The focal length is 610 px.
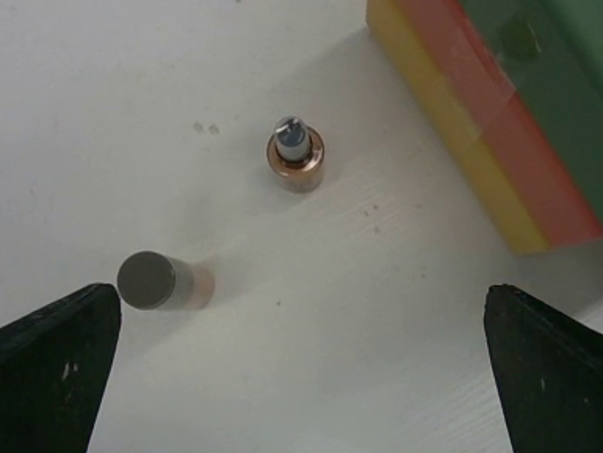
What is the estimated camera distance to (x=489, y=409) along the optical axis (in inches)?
16.02

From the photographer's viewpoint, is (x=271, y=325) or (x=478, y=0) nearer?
(x=478, y=0)

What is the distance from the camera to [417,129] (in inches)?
17.04

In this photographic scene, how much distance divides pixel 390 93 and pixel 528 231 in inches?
5.62

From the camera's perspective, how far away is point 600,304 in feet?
1.349

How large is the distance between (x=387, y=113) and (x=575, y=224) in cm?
17.7

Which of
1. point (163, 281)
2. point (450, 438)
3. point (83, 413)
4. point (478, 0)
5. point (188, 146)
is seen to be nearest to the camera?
point (83, 413)

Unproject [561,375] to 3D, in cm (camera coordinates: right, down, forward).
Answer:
(4.4, 2.5, 10.2)

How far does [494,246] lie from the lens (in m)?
0.420

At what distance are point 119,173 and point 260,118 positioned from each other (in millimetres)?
108

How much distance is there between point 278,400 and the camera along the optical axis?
1.363ft

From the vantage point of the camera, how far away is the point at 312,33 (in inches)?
17.54

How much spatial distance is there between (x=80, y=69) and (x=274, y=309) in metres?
0.225

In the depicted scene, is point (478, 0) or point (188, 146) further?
point (188, 146)

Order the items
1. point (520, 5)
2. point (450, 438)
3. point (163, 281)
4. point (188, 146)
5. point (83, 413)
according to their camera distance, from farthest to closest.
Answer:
point (188, 146)
point (450, 438)
point (163, 281)
point (520, 5)
point (83, 413)

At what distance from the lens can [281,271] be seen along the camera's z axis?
0.426 m

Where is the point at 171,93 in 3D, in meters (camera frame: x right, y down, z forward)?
(-0.094, -0.096, 0.446)

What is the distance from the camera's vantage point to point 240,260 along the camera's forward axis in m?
0.428

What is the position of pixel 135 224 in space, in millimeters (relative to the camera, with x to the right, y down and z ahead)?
(-117, -1, 435)

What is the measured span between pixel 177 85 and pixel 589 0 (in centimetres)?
30.2

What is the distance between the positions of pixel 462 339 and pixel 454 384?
31 millimetres

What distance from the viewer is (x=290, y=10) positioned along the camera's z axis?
1.472 ft
